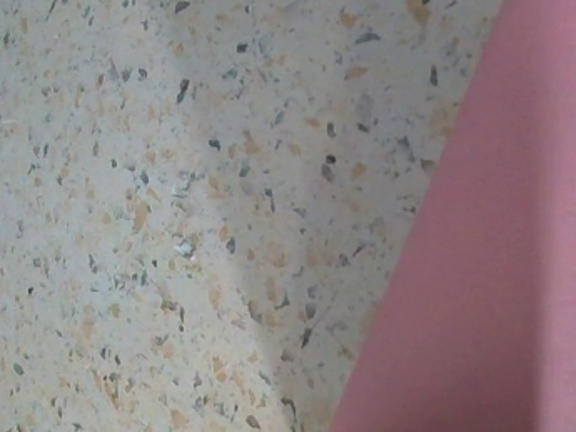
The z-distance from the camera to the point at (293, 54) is 9.9 cm.
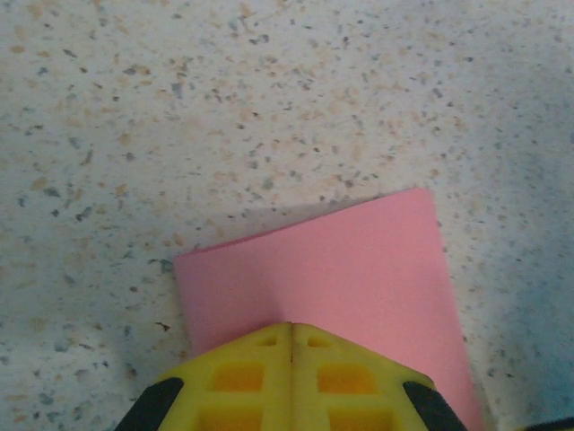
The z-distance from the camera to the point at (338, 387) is 7.3 cm.
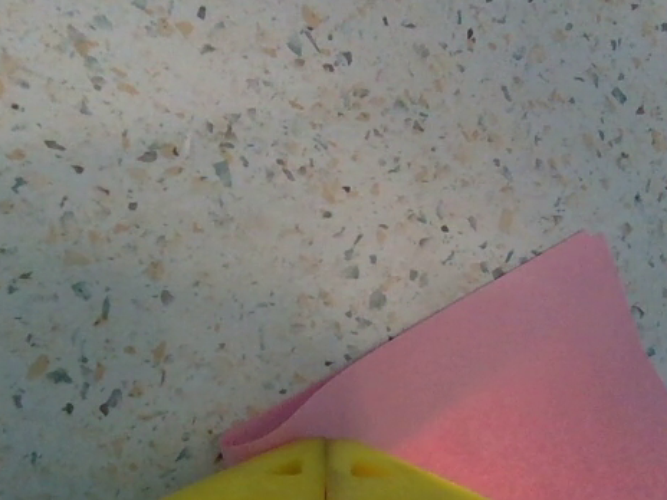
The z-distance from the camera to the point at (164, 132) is 9.0 cm.
